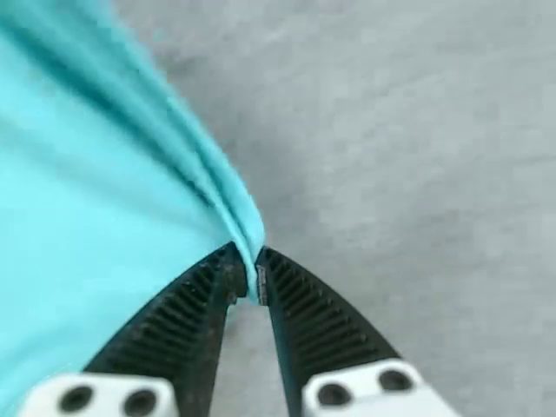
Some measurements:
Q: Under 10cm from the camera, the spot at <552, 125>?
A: No
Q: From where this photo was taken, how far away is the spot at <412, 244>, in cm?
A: About 19cm
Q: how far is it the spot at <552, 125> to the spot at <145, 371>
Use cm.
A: About 20cm
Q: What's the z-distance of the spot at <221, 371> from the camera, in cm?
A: About 19cm
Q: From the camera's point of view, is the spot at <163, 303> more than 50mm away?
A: Yes
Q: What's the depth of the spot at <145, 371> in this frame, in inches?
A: About 3in
